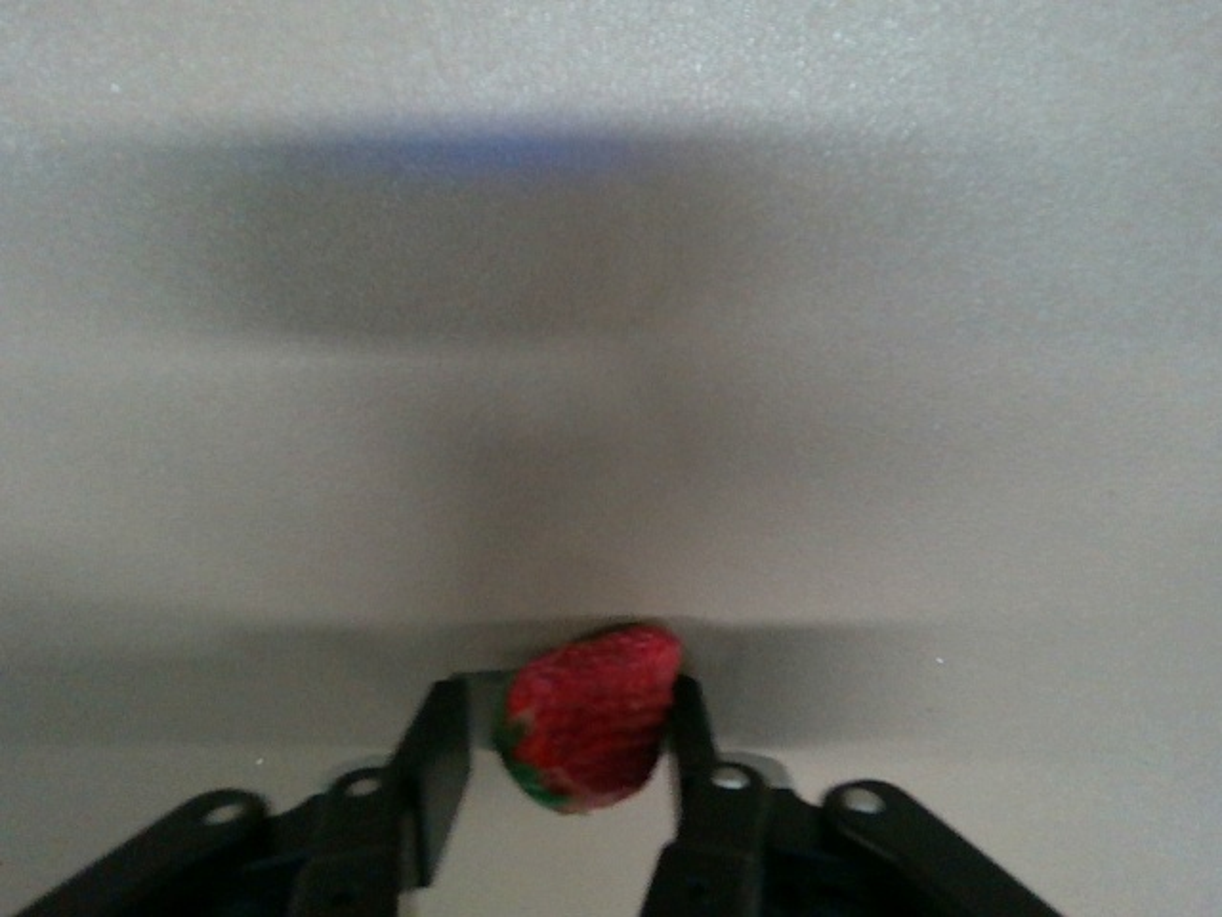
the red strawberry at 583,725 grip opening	3.1 cm
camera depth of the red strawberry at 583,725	14.3 cm
